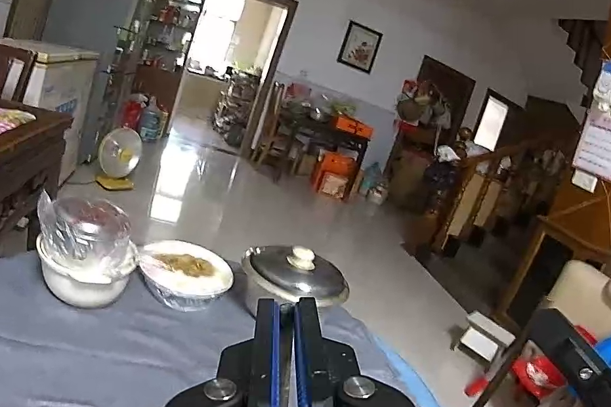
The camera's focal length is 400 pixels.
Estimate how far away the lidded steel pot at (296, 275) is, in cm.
78.2
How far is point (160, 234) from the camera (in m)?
2.310
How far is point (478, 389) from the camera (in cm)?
163.8
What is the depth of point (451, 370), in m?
1.838
